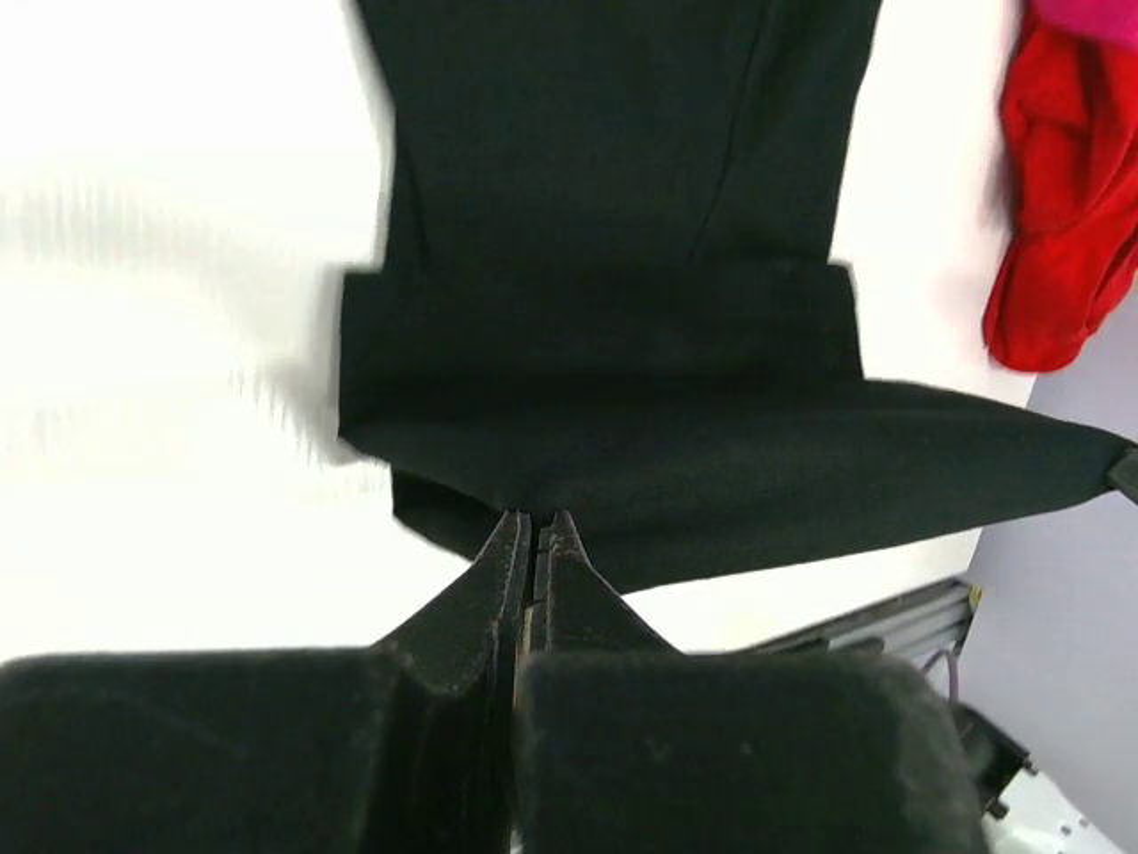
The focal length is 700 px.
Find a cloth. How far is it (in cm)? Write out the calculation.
Pixel: (1069, 267)
Edges: (1054, 369), (1082, 40)
Span in pixels = √((1082 − 1054)² + (369 − 40)²) = 330 px
True span ≈ 25.3 cm
Depth = focal length × true span / span in pixels = 700 × 25.3 / 330 = 53.7 cm
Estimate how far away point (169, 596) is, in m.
0.24
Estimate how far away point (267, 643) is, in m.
0.27
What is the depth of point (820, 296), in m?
0.39
